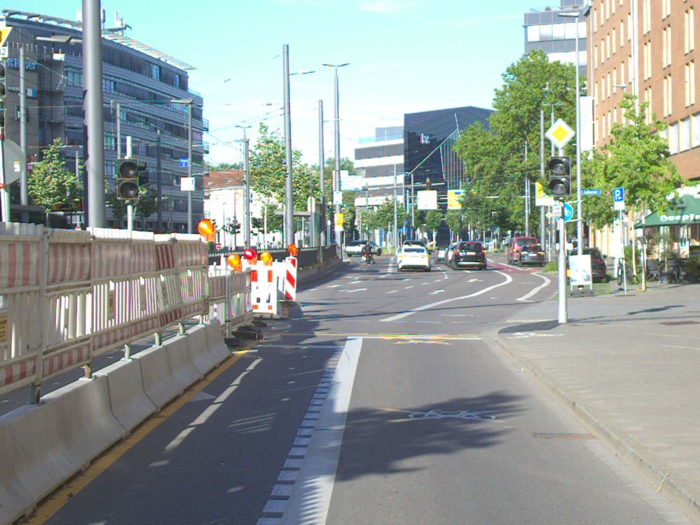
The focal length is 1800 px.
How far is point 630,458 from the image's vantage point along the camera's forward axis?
1312cm

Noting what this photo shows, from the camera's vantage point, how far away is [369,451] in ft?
43.5

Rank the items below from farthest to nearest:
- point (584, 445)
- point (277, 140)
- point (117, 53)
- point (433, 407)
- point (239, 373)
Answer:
point (277, 140) > point (117, 53) > point (239, 373) > point (433, 407) > point (584, 445)

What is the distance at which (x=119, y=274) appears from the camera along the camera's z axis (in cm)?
1413

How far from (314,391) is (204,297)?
2.93 metres

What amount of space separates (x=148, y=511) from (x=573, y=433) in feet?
18.0

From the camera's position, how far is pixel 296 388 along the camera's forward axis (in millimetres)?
18857

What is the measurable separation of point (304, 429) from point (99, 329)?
7.54 feet

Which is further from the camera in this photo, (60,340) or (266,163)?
(266,163)

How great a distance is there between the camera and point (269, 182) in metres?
71.1

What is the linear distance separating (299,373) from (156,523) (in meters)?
10.7

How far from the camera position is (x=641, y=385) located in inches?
707

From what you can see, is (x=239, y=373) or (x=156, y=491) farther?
(x=239, y=373)

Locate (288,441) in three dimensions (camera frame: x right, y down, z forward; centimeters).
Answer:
(-47, 137, 1383)

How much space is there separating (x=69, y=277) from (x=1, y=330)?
1987 mm

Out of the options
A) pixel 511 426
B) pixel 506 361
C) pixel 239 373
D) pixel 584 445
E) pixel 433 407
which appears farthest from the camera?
pixel 506 361

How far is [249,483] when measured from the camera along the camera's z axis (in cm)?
1144

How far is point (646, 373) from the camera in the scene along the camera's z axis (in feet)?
63.1

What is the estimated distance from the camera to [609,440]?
14.4 meters

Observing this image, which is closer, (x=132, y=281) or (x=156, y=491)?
(x=156, y=491)

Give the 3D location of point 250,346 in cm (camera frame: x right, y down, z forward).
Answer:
(-139, 116, 2522)

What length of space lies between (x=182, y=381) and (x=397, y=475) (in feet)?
18.8

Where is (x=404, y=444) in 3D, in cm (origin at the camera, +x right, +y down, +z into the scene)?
(42, 138, 1376)
